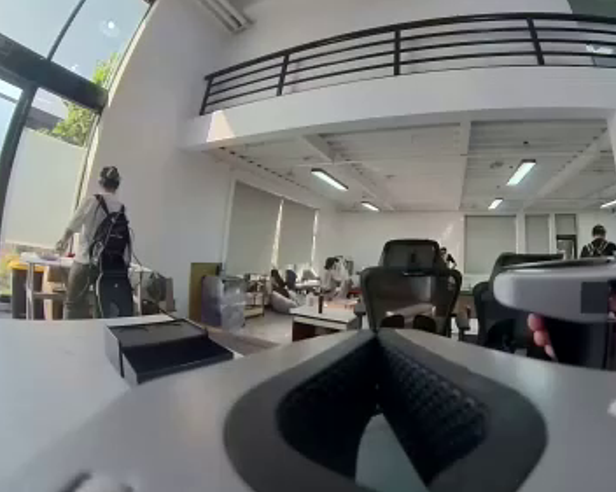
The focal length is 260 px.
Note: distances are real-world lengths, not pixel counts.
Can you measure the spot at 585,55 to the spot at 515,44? about 0.84 m
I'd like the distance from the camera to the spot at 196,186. about 4.46 m
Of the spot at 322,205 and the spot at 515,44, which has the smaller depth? the spot at 515,44
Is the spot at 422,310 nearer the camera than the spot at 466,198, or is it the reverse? the spot at 422,310
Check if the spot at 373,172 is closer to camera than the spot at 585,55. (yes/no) no
